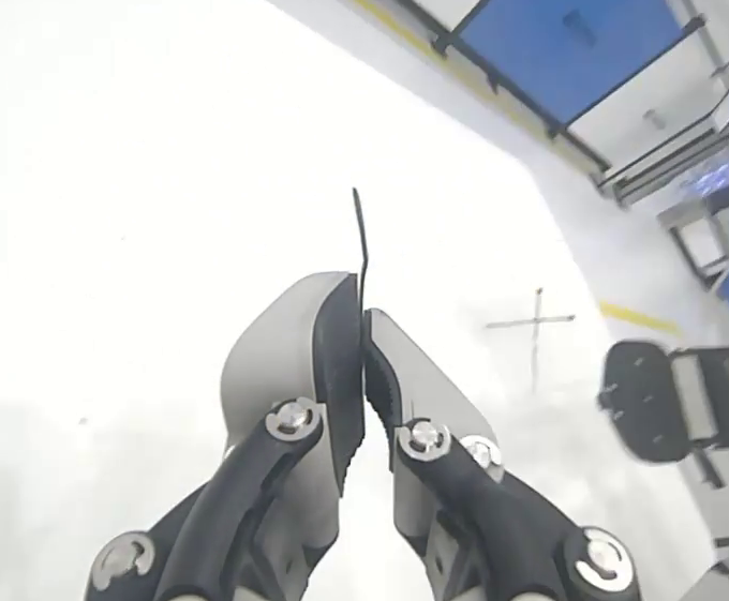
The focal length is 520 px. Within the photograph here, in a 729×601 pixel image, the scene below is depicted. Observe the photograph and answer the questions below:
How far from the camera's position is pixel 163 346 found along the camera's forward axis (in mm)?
226

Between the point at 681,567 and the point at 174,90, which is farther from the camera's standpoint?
the point at 681,567

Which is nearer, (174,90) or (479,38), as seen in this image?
(174,90)

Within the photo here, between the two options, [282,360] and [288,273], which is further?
[288,273]

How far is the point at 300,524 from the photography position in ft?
0.296

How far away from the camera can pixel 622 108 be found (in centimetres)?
309.9

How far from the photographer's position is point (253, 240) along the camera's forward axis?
0.298 m

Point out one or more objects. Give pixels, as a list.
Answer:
- zip tie [359, 239]

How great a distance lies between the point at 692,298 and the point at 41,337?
403.0 centimetres

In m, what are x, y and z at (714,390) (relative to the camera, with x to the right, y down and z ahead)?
(0.178, 0.046, 0.246)

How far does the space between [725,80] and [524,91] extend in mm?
1242

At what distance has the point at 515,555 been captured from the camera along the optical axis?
6.8 cm

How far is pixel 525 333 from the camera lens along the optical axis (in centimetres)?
49.8

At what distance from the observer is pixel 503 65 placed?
2.721m

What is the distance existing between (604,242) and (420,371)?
3.277 metres

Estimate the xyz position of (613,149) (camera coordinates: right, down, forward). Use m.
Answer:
(1.753, -1.062, 3.438)

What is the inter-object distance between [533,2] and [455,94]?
1.788ft

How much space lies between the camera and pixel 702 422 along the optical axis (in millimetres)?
244
